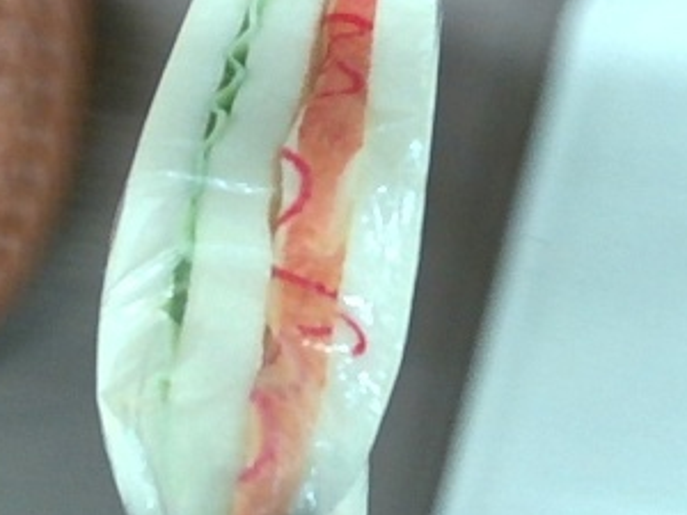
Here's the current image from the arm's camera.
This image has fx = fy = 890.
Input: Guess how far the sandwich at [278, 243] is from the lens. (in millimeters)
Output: Depth: 132 millimeters.
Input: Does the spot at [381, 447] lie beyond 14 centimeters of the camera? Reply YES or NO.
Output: YES
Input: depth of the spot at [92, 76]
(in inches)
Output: Depth: 11.0 inches.
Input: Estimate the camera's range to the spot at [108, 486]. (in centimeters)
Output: Approximately 34.0 centimeters.
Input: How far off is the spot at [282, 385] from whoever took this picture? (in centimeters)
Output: The depth is 12.7 centimeters.
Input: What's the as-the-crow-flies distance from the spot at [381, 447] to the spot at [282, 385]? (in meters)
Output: Just about 0.210 meters.
